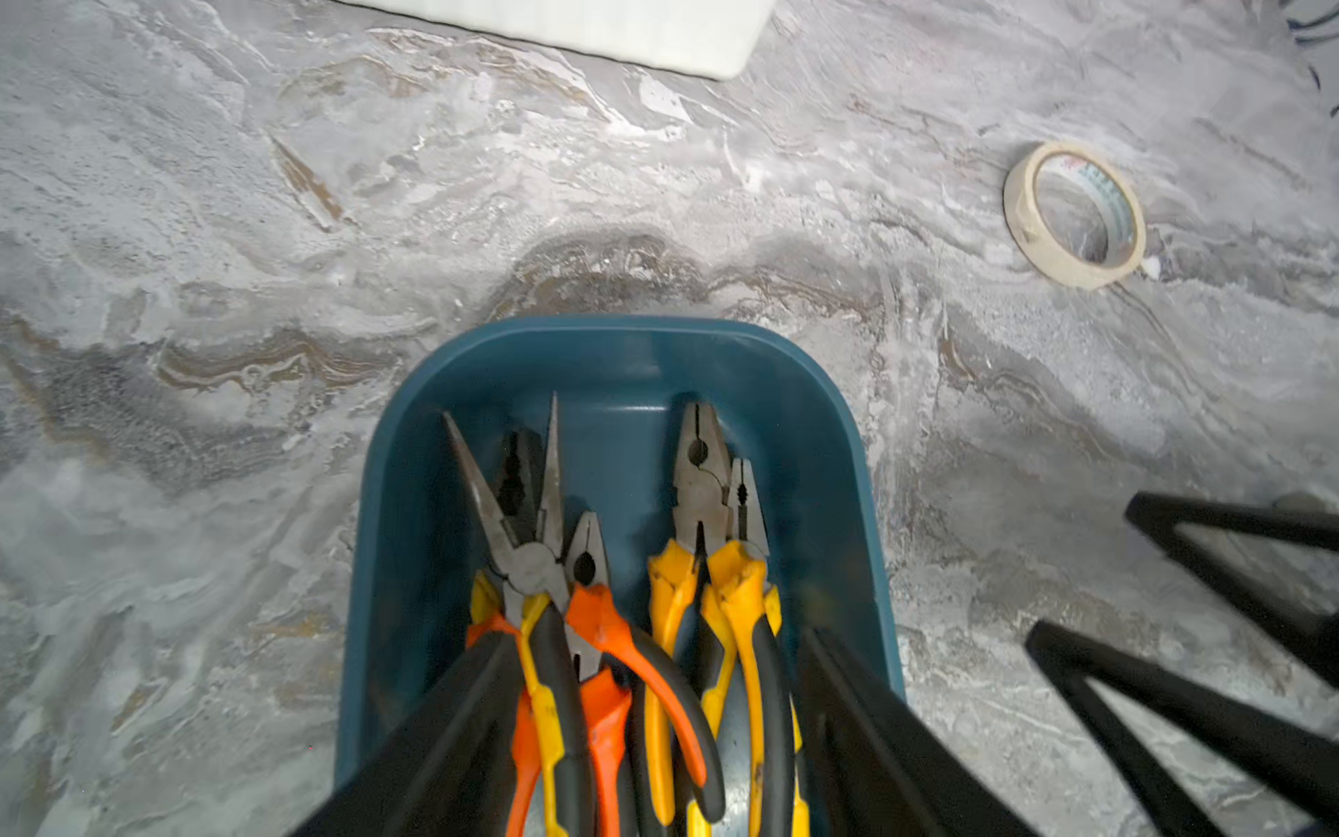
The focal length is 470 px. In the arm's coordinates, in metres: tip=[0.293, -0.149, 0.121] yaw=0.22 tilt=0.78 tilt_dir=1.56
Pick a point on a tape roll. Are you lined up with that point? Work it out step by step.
Tape roll: pixel (1057, 158)
Where the gripper would land if lowered vertically: (612, 610)
Offset right in the image ≈ 0.295 m
Offset up in the image ≈ 0.251 m
Image right, in the arm's axes = (cos(yaw), sin(yaw)) = (cos(0.22), sin(0.22)) = (0.976, 0.218)
Image up, in the arm's axes = (-sin(yaw), cos(yaw)) = (-0.218, 0.976)
Move = offset right · image right + offset up · image up = 0.295 · (0.976, 0.218) + 0.251 · (-0.218, 0.976) = (0.233, 0.309) m
Goal = tip + move = (0.293, -0.149) + (0.233, 0.309) = (0.526, 0.160) m
Distance to move = √(0.233² + 0.309²) = 0.387 m
Lined up (within 0.02 m)? 0.387 ≥ 0.02, so no
